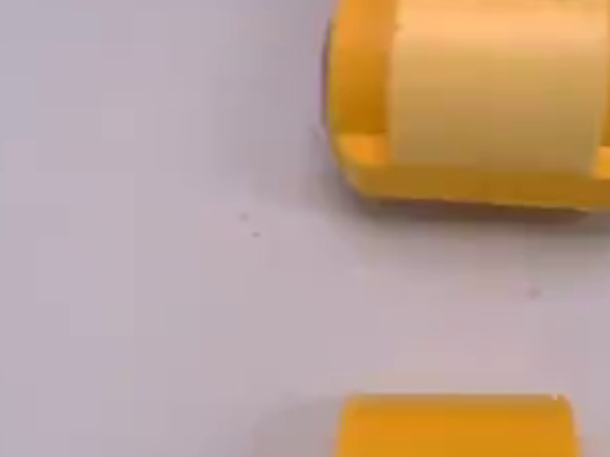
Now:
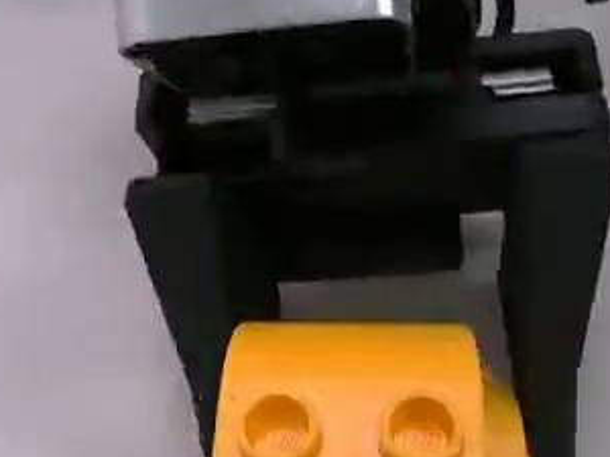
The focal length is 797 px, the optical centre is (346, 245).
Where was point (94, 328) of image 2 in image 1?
out of view
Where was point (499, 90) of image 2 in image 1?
out of view
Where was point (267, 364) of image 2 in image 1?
moved
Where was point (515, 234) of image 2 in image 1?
moved
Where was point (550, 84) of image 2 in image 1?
out of view
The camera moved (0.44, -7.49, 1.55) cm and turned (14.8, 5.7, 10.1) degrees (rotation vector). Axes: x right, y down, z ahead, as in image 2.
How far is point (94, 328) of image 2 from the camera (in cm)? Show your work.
Same point in image 1: out of view, so can't triangulate
Depth by eye ≈ 23.4 cm
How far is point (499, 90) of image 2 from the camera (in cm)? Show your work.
Same point in image 1: out of view, so can't triangulate
Depth by eye ≈ 16.6 cm
